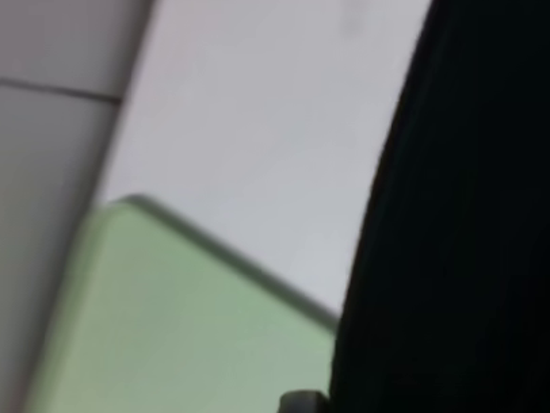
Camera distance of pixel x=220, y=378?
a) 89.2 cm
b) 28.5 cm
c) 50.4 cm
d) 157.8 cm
c
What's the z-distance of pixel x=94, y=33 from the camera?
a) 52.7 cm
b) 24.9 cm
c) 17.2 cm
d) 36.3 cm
a
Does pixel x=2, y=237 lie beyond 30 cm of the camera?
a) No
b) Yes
b
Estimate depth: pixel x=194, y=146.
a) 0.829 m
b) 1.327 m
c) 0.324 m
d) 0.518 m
d
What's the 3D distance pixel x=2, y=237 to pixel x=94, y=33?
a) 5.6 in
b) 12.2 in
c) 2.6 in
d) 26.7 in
a
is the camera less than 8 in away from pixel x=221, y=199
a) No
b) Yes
a
